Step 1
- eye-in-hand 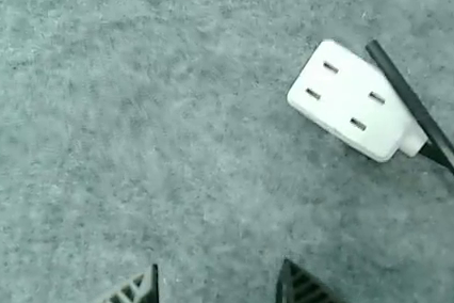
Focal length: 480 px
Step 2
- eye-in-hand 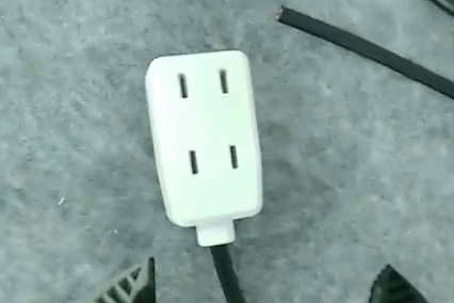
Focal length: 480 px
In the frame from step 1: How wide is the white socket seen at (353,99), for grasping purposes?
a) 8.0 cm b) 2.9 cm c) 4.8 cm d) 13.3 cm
b

